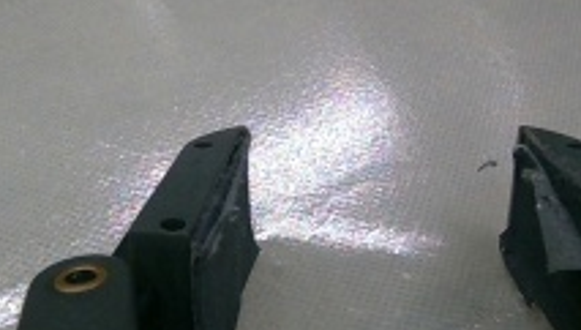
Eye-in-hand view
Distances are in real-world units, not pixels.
Q: Distance between the spot at (372, 20) and the spot at (350, 244) please
A: 11.6 centimeters
Q: depth of the spot at (388, 298)
A: 12.6 centimeters
Q: Estimate depth: the spot at (162, 306).
A: 7.4 centimeters
Q: Distance of the spot at (350, 244) from the lens?
A: 14.5 centimeters
Q: Looking at this photo, would you say the spot at (372, 20) is nearer to the camera than the spot at (287, 216)?
A: no
Q: camera to the spot at (339, 20) distance pls
A: 23.1 centimeters
Q: From where this photo was taken, how far away is the spot at (285, 6)?
A: 23.9 centimeters
